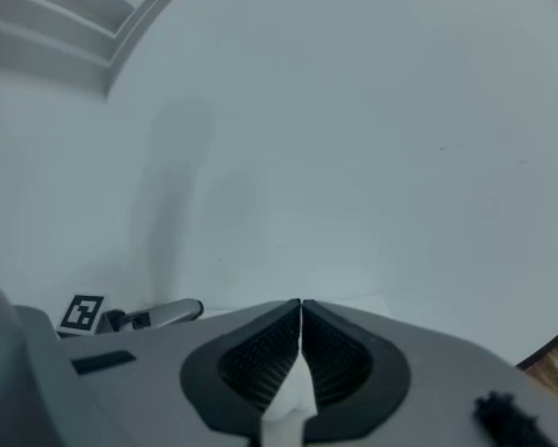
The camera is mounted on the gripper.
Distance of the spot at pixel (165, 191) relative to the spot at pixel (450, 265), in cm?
approx 78.7 cm

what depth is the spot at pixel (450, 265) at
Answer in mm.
359 mm, roughly.

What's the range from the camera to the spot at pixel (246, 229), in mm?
That's 461 mm.

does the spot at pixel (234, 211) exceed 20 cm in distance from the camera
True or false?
True.

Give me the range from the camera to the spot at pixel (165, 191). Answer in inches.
Depth: 19.8 in.

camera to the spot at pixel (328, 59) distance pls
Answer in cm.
Roughly 32.9 cm.

